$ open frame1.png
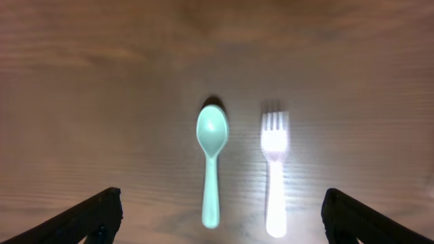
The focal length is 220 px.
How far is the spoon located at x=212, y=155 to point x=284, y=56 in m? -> approx. 0.123 m
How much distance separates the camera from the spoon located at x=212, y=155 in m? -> approx. 0.235 m
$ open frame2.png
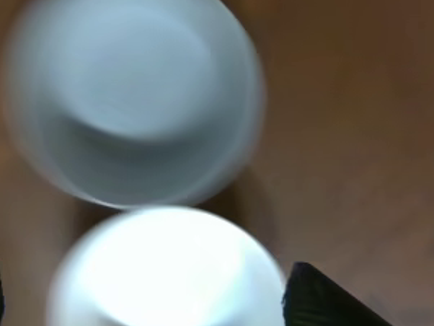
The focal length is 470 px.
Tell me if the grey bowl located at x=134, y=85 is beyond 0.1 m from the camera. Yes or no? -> yes
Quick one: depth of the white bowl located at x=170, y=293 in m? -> approx. 0.283 m
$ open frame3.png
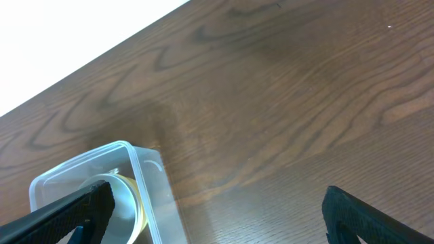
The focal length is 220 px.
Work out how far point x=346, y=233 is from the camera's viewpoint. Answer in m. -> approx. 0.082 m
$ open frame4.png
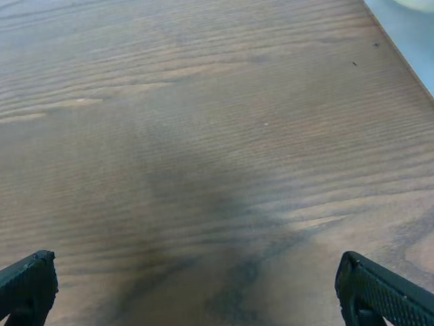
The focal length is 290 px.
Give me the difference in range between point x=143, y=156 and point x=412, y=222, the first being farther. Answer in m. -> approx. 0.044 m
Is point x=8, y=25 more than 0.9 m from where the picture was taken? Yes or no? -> no
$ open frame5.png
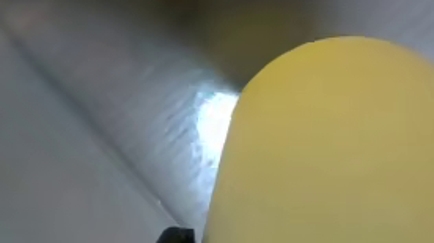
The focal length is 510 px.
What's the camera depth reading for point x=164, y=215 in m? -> approx. 0.186 m
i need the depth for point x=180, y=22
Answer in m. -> approx. 0.163 m
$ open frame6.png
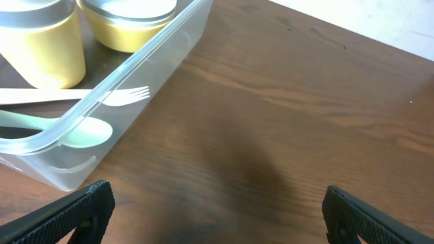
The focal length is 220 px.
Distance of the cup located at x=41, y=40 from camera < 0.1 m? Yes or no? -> no
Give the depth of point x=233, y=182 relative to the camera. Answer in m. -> approx. 0.223 m
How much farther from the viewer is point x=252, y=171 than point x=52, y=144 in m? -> approx. 0.129 m
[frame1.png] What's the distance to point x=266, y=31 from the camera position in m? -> approx. 0.196 m
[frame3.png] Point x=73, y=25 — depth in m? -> approx. 0.384 m
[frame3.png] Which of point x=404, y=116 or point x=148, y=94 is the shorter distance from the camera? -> point x=404, y=116
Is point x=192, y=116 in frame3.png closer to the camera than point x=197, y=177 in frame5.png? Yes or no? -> no
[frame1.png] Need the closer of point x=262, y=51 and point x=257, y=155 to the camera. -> point x=262, y=51
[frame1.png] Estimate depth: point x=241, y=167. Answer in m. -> approx. 0.246 m
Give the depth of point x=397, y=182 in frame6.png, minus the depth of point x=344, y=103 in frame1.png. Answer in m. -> 0.071 m
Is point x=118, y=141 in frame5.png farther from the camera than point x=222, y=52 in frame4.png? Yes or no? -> no
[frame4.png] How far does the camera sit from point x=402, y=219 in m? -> approx. 0.213 m
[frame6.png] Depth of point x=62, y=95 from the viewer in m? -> approx. 0.219 m
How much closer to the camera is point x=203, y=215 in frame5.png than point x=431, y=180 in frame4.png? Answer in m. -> 0.040 m
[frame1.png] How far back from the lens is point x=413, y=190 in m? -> approx. 0.230 m
